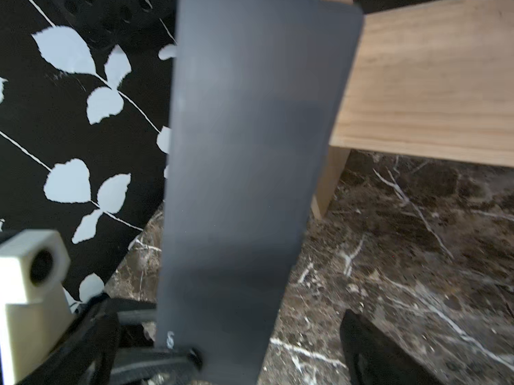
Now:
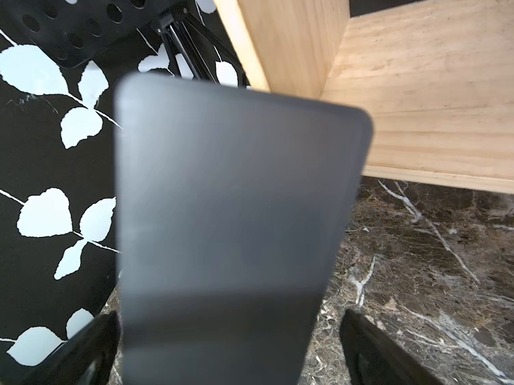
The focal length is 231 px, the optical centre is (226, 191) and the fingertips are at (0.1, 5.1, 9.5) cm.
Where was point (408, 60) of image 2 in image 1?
[397, 54]
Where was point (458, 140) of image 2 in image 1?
[429, 118]
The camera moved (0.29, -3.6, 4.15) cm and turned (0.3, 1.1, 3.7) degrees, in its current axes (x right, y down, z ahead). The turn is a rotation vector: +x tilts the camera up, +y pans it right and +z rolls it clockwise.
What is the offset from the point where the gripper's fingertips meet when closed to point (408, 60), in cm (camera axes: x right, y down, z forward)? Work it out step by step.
Match in image 1: (397, 54)
Lens distortion: small
Without the rotation = (397, 54) rotated by (-0.3, -1.1, -3.7) degrees = (381, 47)
Parallax in x = 381 - 408 = -27 px
Pixels from centre = 381 - 226 = 155 px
Depth = (focal length · move right - pixels from centre · move ahead) / parallax = (231 · 0.29 - 155 · 4.15) / (-27) = (66.99 - 643.25) / (-27) = -576.26 / (-27) = 21.3 cm
Right of the camera ≈ 16.8 cm
Down from the camera ≈ -11.3 cm
Offset = (right, down, depth) - fingertips = (16.8, -11.3, 21.3) - (0.1, 5.1, 9.5) = (16.7, -16.4, 11.8) cm
Between the fingers? no
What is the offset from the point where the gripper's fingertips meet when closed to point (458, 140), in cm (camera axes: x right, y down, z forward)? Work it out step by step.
Match in image 1: (429, 118)
Lens distortion: small
Without the rotation = (429, 118) rotated by (-0.3, -1.1, -3.7) degrees = (416, 108)
Parallax in x = 416 - 458 = -42 px
Pixels from centre = 416 - 226 = 190 px
Depth = (focal length · move right - pixels from centre · move ahead) / parallax = (231 · 0.29 - 190 · 4.15) / (-42) = (66.99 - 788.5) / (-42) = -721.51 / (-42) = 17.2 cm
Right of the camera ≈ 17.3 cm
Down from the camera ≈ -3.5 cm
Offset = (right, down, depth) - fingertips = (17.3, -3.5, 17.2) - (0.1, 5.1, 9.5) = (17.2, -8.6, 7.7) cm
Between the fingers? no
